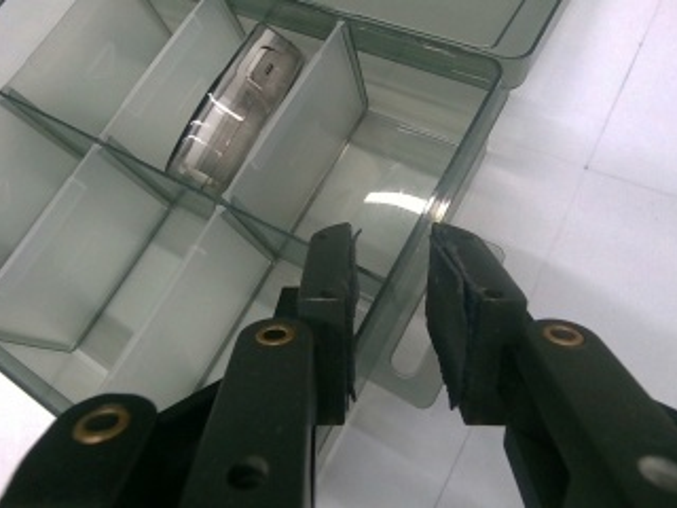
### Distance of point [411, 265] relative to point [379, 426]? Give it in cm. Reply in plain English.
The direct distance between point [379, 426] and point [411, 265] works out to 6.0cm.

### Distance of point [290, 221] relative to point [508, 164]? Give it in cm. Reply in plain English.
The direct distance between point [508, 164] and point [290, 221] works out to 7.4cm.

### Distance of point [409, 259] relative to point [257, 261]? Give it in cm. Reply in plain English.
The direct distance between point [257, 261] and point [409, 259] works out to 6.7cm.

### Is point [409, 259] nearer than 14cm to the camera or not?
yes

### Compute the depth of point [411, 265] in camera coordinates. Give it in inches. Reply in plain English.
From the lens, point [411, 265] is about 3.7in away.

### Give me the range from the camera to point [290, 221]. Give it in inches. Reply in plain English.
Point [290, 221] is at a depth of 6.1in.

